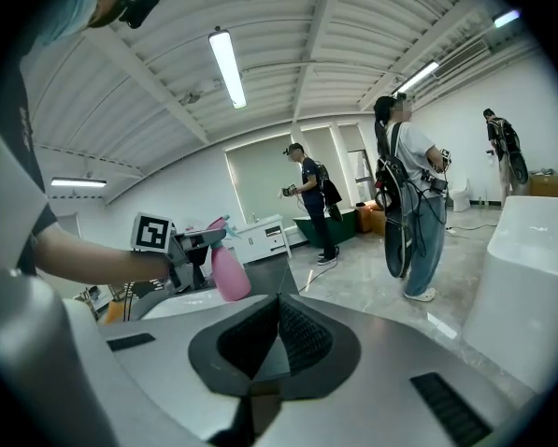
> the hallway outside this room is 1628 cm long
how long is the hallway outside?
1628 cm
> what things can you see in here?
people, a pink spray bottle, a black and white marker, ceiling lights, a white cabinet, a green tub
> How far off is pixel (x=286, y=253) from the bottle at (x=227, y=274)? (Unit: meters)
around 2.56 m
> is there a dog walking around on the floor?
no, there isn't
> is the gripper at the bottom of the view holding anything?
no, it looks empty
